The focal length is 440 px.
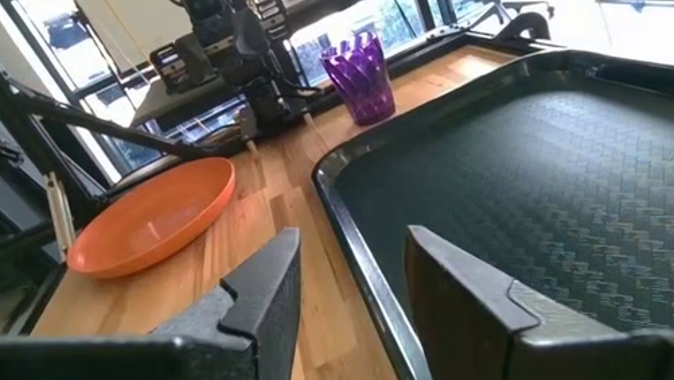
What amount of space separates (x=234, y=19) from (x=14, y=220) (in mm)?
2514

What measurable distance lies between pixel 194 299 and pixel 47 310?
0.807ft

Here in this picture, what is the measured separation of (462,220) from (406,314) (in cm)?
10.6

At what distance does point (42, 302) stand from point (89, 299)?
3.96 inches

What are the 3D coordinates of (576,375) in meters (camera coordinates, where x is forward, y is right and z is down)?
(0.050, 0.026, 0.020)

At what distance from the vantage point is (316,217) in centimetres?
48.3

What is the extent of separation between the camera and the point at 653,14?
99.79 inches

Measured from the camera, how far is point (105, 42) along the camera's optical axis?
3.091m

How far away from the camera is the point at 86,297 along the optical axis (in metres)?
0.524

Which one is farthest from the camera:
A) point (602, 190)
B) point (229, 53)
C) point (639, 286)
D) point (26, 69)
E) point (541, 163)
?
point (26, 69)

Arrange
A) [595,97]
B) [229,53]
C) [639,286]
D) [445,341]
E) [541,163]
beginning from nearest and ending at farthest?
[445,341] → [639,286] → [541,163] → [595,97] → [229,53]

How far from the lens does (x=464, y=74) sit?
0.662 m

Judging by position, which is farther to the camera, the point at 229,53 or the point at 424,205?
the point at 229,53

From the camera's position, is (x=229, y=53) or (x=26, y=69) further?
(x=26, y=69)

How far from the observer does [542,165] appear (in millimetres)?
406

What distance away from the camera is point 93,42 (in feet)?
10.180

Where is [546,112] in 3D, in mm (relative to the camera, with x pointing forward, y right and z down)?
(478, 226, -84)

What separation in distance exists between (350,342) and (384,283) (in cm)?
5.5

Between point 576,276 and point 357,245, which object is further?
point 357,245

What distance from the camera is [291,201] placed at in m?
0.538

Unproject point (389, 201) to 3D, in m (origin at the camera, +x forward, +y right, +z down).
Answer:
(0.450, 0.053, 0.011)

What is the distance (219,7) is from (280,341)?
554 mm

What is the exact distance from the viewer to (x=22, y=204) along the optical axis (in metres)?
2.427
